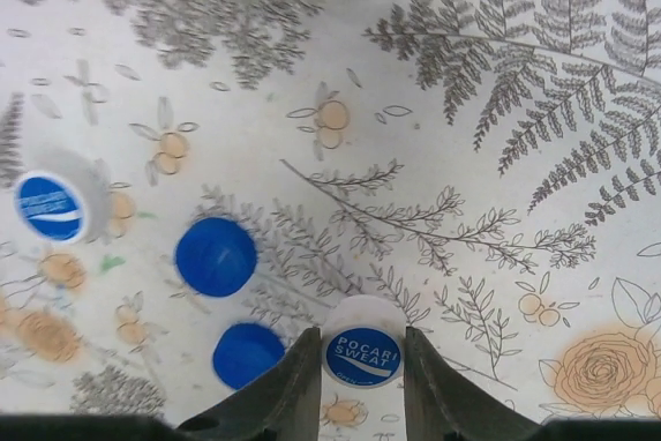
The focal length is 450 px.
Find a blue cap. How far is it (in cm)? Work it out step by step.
Location: (216, 252)
Edges: (189, 229), (243, 284)
Apparent size = sqrt((243 - 189)^2 + (284 - 229)^2) = 77 px
True size: about 2.9 cm
Distance from the camera = focal length * true size / apparent size = 450 * 2.9 / 77 = 16.9 cm
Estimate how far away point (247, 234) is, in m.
0.178
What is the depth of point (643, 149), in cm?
15.4
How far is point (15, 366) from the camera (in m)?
0.221
